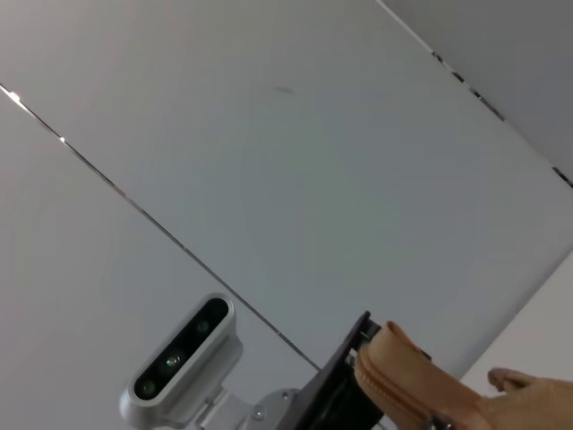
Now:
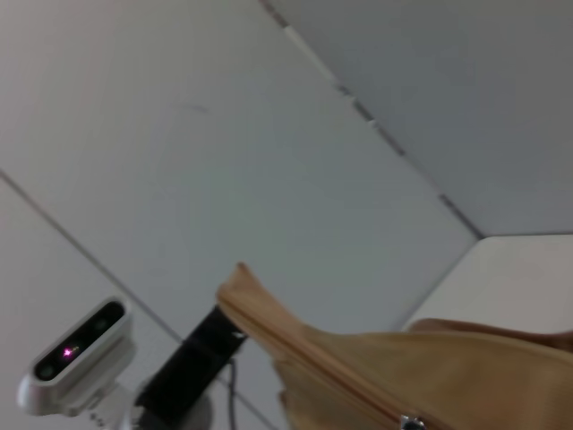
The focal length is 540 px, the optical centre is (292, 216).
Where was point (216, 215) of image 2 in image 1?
[307, 201]
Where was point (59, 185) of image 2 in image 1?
[151, 177]
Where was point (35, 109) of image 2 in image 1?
[124, 101]
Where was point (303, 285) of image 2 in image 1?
[402, 272]
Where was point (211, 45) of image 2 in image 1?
[296, 21]
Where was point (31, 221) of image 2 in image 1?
[127, 214]
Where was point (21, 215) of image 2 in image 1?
[116, 208]
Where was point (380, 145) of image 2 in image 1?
[484, 117]
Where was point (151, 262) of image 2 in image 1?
[244, 251]
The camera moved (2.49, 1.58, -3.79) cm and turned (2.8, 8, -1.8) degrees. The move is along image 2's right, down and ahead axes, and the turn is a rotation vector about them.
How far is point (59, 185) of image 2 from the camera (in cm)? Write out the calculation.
Match in image 1: (151, 177)
Lens distortion: small
Corrected for the turn = (151, 177) rotated by (-2.8, -8, 1.8) degrees = (68, 196)
Disparity in y = 196 − 185 = 11 px
Pixels from centre = 196 − 216 = -20 px
Depth = (focal length × move down − pixels from centre × move ahead) ÷ disparity = (540 × 1.58 − (-20) × (-3.79)) ÷ 11 = (853.2 − 75.8) ÷ 11 = 777.4 ÷ 11 = 70.7 cm
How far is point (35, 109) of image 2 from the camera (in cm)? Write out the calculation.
Match in image 1: (124, 101)
Lens distortion: small
Corrected for the turn = (124, 101) rotated by (-2.8, -8, 1.8) degrees = (43, 116)
Disparity in x = 43 − 35 = 8 px, too small to triangulate
Depth by eye ≈ 70.6 cm
